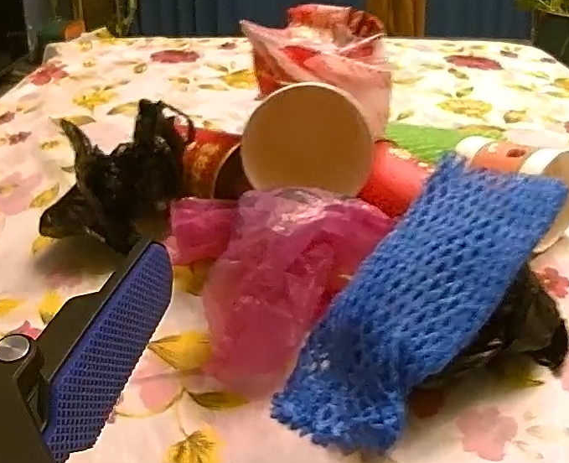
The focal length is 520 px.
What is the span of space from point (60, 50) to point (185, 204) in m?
0.611

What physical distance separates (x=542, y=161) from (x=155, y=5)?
321.7cm

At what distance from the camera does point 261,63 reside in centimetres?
33.4

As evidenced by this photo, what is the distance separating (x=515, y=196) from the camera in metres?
0.235

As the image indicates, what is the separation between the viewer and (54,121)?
0.529 metres

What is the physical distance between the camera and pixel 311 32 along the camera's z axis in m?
0.342

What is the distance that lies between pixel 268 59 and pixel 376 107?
3.08 inches

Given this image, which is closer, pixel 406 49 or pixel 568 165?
pixel 568 165

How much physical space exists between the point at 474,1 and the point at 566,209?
3107 mm

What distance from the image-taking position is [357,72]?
0.304 metres

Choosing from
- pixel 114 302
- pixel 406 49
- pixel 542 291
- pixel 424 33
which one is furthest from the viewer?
pixel 424 33

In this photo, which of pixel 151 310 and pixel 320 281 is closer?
pixel 151 310

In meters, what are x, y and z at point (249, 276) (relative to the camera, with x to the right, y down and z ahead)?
(-0.017, 0.022, 0.251)

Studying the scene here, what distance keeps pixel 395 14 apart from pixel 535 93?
2725 millimetres

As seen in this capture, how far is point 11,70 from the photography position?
1637 millimetres

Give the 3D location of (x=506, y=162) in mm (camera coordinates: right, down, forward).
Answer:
(144, -42, 310)

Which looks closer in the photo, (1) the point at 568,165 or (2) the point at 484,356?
(2) the point at 484,356

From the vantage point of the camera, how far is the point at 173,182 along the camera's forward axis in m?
0.348

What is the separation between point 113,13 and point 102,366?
7.583 feet

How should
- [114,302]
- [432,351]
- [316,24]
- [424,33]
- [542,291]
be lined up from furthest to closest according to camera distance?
[424,33]
[316,24]
[542,291]
[432,351]
[114,302]

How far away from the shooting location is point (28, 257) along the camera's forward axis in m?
0.338

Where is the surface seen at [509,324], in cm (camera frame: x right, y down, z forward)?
(10.6, 5.0, 23.1)

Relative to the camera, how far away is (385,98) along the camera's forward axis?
0.329 meters
